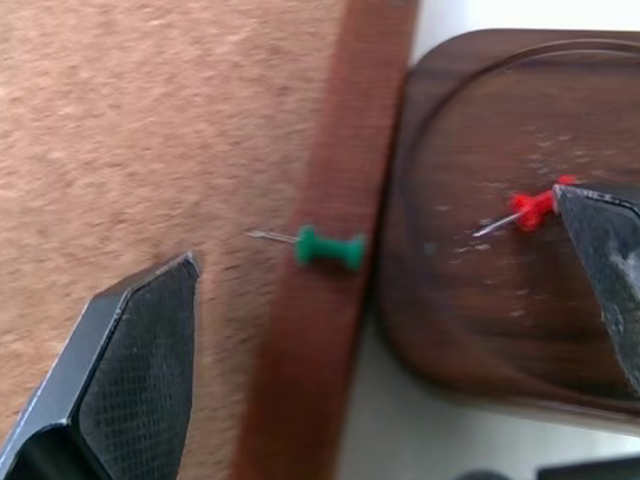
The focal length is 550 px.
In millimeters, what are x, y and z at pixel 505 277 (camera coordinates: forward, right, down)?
(115, 38, 8)

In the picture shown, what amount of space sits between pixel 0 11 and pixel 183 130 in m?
0.090

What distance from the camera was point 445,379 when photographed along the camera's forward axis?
10.7 cm

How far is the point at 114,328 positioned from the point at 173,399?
1.8cm

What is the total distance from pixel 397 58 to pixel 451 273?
0.059m

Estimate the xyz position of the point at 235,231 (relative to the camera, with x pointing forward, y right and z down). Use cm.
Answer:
(12.8, -2.0, -0.2)

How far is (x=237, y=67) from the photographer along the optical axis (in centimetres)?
14.8

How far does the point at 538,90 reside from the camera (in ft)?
0.431

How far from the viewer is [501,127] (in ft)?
0.423

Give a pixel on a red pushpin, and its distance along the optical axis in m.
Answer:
(534,208), 0.118 m

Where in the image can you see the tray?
(590, 137)

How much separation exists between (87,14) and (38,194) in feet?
0.211

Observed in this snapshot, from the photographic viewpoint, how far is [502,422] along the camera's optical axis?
108mm

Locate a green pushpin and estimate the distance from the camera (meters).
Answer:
[328,248], 0.117 meters

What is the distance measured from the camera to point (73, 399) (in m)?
0.063

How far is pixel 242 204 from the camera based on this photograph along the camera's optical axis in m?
0.130

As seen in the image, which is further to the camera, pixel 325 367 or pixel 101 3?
pixel 101 3

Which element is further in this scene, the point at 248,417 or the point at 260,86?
the point at 260,86

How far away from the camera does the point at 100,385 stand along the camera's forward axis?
0.220 feet

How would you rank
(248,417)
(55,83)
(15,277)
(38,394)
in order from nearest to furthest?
1. (38,394)
2. (248,417)
3. (15,277)
4. (55,83)
